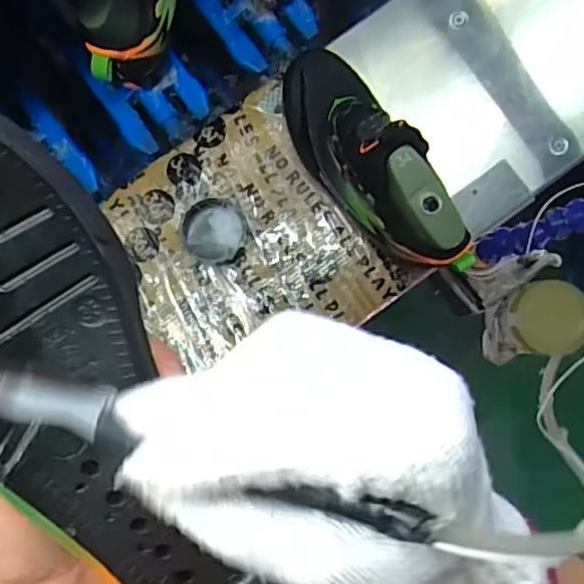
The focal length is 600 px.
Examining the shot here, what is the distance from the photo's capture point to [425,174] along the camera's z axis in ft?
1.503

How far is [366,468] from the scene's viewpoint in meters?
0.168

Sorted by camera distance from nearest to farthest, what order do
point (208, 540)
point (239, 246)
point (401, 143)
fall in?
1. point (208, 540)
2. point (401, 143)
3. point (239, 246)

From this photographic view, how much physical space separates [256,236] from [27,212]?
37.0 cm

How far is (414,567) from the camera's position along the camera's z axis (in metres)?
0.181

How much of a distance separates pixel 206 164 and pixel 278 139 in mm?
74

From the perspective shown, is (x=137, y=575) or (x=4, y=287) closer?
(x=4, y=287)

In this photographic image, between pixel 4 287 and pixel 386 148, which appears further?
pixel 386 148

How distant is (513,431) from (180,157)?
93.2 centimetres

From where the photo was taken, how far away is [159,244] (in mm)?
575

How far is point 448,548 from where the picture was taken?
0.171m

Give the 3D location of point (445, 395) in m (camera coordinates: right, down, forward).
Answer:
(0.047, 0.032, 0.185)

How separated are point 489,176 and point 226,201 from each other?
0.828ft

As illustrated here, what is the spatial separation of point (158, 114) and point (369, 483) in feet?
1.744

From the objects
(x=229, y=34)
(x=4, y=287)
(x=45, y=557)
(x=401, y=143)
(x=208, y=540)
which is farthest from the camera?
(x=229, y=34)

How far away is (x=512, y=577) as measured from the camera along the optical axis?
211 millimetres

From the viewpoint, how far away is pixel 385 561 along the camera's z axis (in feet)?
0.597

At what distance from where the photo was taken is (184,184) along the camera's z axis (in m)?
0.580

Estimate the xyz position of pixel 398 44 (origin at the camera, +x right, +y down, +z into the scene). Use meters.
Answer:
(0.106, -0.245, 0.597)

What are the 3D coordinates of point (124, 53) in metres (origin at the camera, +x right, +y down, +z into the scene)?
(-0.152, -0.217, 0.548)

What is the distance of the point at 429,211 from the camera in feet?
1.487

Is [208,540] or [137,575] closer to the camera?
[208,540]

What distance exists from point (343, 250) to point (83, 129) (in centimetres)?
46.9
